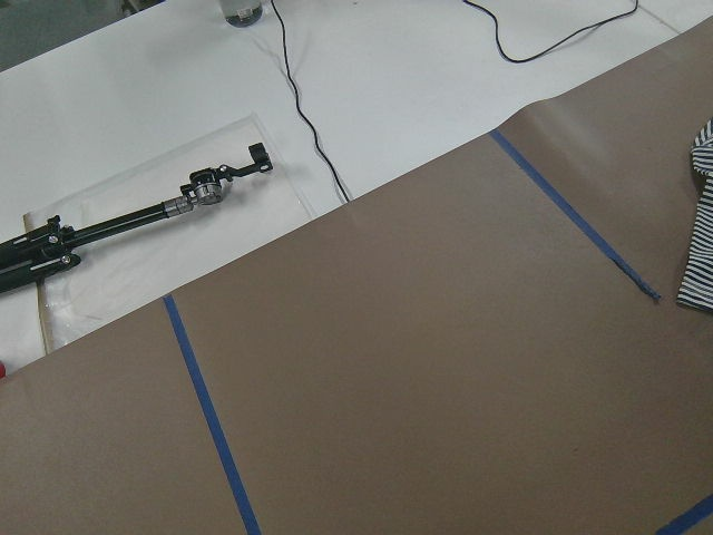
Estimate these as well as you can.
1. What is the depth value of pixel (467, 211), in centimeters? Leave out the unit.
54.4
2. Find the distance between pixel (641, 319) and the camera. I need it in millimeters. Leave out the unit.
465
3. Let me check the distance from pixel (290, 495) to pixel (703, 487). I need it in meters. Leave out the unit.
0.325
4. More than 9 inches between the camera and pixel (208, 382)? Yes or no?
yes
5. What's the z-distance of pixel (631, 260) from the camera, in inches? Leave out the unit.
19.5
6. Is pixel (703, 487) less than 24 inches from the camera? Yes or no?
yes
